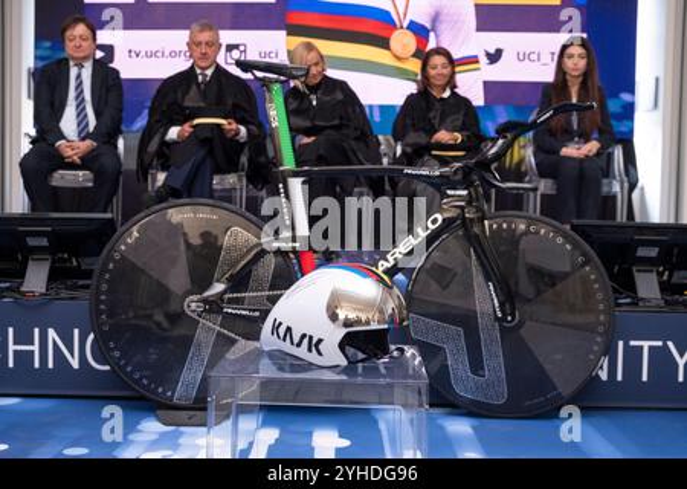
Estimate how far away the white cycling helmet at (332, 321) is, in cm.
211.5
